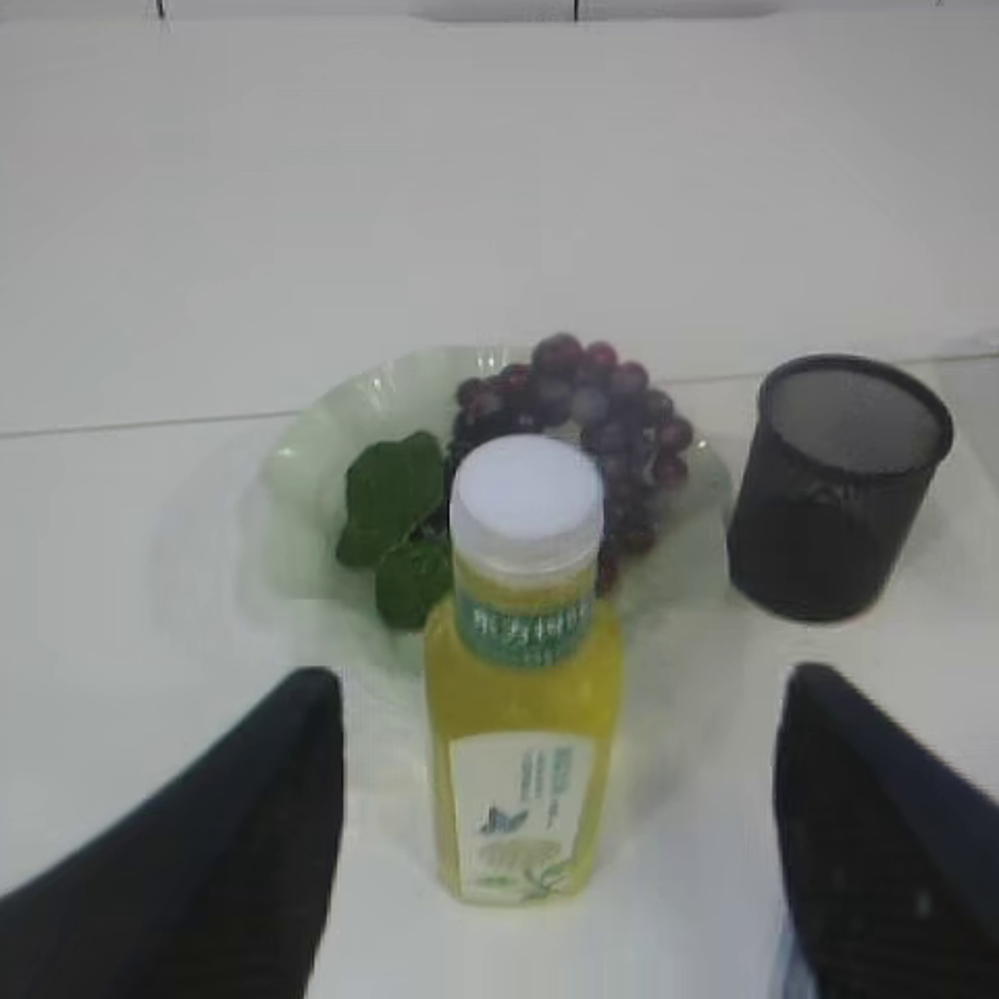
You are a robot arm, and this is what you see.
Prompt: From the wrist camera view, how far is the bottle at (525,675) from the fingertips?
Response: 17.4 cm.

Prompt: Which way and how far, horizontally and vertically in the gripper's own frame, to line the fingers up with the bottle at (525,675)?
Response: Left: 0.8 cm, then down: 8.8 cm.

